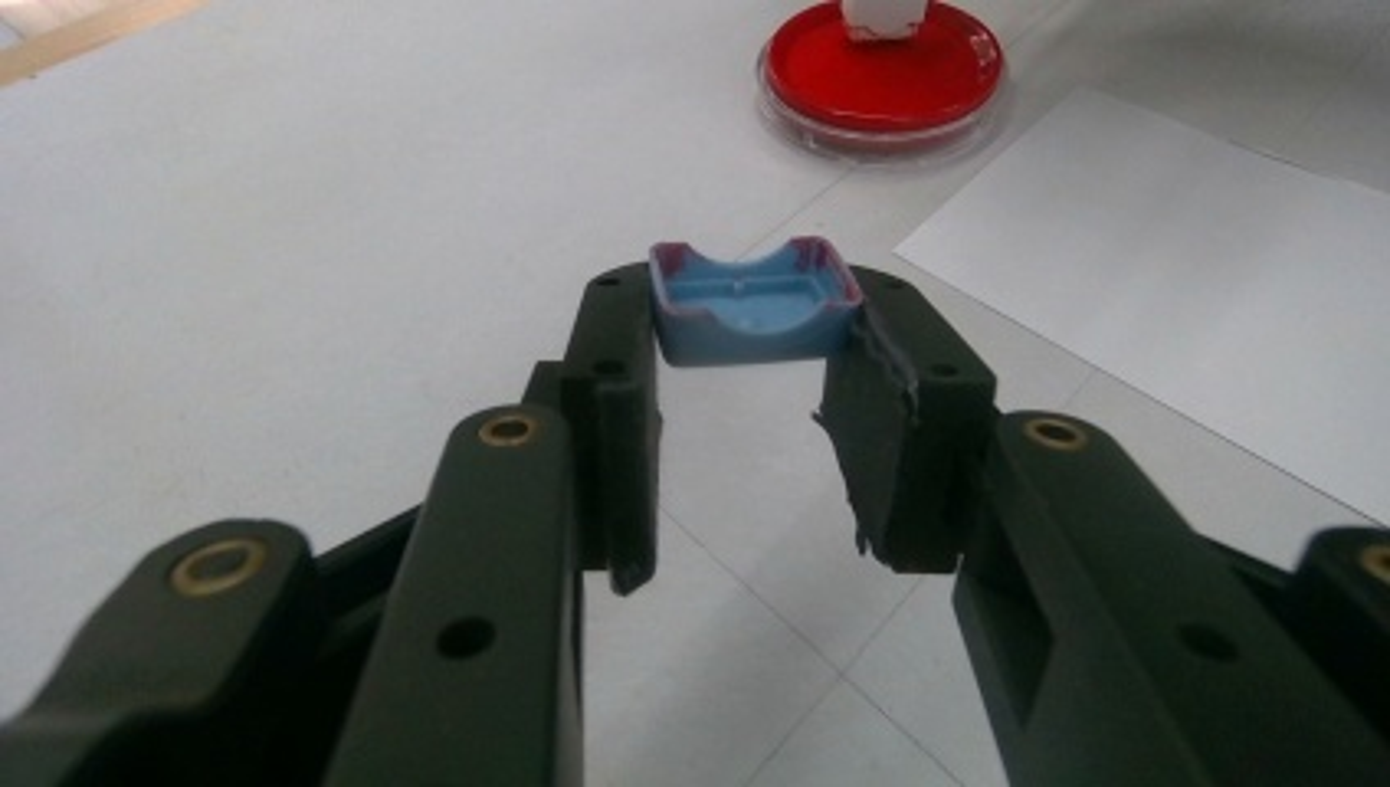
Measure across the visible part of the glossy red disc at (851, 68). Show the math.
Actual span ~ 7.4 cm
Endpoints: (765, 68), (1001, 68)
Span in the image = 1001 - 765 = 236 px
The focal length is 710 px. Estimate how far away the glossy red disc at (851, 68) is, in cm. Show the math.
Depth = focal length * actual span / span in the image = 710 * 7.4 / 236 = 22.3 cm
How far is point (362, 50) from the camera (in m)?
0.286
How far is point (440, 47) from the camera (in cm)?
28.2
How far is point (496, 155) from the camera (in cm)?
23.9
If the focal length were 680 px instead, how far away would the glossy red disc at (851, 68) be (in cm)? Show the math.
Depth = focal length * actual span / span in the image = 680 * 7.4 / 236 = 21.3 cm
